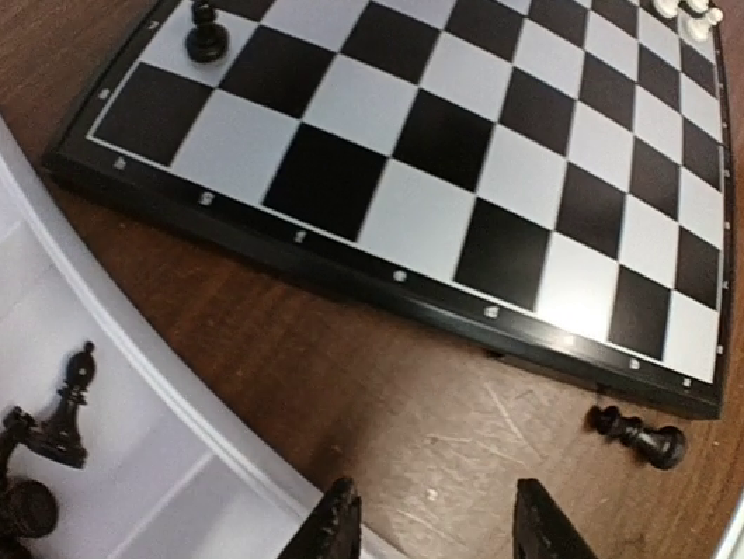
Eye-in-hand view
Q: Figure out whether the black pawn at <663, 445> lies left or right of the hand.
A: Right.
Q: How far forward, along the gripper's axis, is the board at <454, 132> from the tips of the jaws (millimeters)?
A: Around 102 millimeters.
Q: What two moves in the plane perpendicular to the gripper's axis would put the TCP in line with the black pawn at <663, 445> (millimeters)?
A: Right 91 millimeters, then down 51 millimeters.
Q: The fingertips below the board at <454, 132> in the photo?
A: Yes.
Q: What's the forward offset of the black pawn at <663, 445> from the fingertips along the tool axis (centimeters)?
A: Around 5.7 centimeters.
